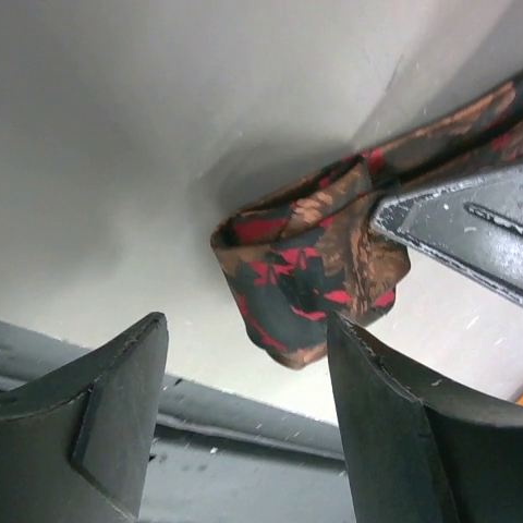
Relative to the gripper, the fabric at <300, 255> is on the right.
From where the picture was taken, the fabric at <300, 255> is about 16.4 centimetres away.
